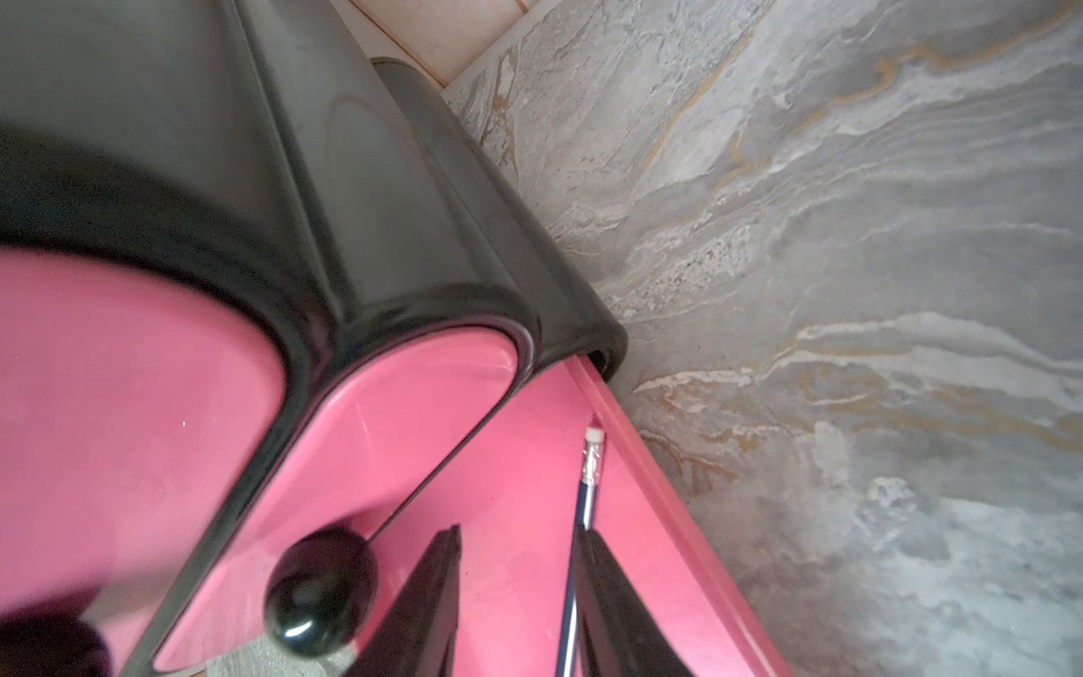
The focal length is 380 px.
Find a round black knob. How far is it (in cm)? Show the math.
Location: (321, 588)
Edge pixels: (277, 564), (364, 617)
Span in pixels = √((364 - 277)² + (617 - 564)²) = 102 px
True span ≈ 2.8 cm
Depth = focal length · true span / span in pixels = 380 · 2.8 / 102 = 10.4 cm
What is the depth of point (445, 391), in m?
0.09
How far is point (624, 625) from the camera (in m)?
0.07
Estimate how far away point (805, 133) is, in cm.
12.9
